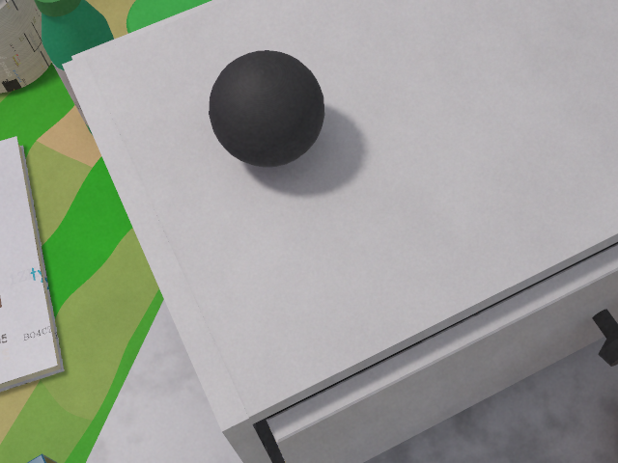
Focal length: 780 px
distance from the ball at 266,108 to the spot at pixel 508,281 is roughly 13.8 centimetres
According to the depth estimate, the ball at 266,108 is 35.7 centimetres from the camera.
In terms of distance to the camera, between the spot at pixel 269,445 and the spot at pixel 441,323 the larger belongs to the spot at pixel 269,445.
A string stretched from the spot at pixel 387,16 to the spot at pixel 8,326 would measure 33.5 centimetres.
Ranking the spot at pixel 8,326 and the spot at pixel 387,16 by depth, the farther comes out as the spot at pixel 8,326.
